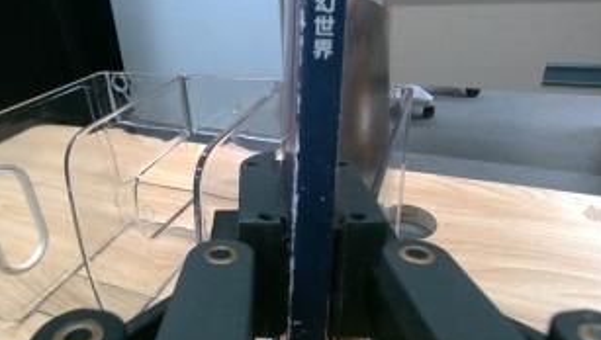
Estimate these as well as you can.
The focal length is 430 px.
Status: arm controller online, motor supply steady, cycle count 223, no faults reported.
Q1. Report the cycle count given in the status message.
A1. 223 cycles

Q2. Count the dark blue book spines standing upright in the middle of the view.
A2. One

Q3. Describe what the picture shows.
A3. A dark gripper holds a thin dark blue book upright by its spine above a light wooden table, with a clear plastic organizer behind it on the left.

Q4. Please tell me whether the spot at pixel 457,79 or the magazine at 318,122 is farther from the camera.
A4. the spot at pixel 457,79

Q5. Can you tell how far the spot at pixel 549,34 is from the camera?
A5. about 1.26 m

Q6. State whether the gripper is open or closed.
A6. Closed on a book

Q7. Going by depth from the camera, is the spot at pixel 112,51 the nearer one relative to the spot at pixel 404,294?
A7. nope

